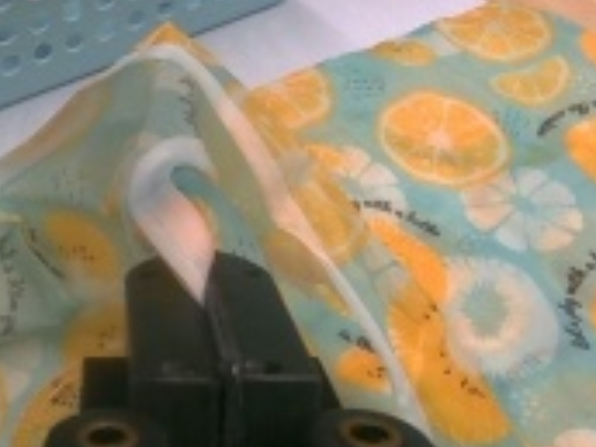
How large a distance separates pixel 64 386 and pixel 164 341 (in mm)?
147

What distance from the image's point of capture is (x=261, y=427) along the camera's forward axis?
0.082 metres

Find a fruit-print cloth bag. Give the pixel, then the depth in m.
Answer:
(500, 171), 0.316 m

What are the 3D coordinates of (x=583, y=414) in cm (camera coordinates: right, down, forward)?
(8.5, 5.9, 25.2)

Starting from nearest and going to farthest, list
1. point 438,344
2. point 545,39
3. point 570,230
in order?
point 438,344 → point 570,230 → point 545,39

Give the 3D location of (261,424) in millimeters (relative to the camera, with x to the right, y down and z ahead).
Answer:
(-4, 22, 82)

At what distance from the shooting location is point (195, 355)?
3.47 inches

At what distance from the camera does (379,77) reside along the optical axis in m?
0.340

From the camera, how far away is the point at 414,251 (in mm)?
284

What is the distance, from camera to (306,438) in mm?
77

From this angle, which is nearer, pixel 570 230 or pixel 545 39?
pixel 570 230

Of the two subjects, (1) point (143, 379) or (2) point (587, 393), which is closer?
(1) point (143, 379)

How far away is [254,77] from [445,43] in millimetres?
86

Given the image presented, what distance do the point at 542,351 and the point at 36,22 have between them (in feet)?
0.711

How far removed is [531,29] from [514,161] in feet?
0.275

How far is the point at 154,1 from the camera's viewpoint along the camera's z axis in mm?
316

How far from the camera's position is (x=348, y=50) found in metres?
0.359

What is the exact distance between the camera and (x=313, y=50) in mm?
356
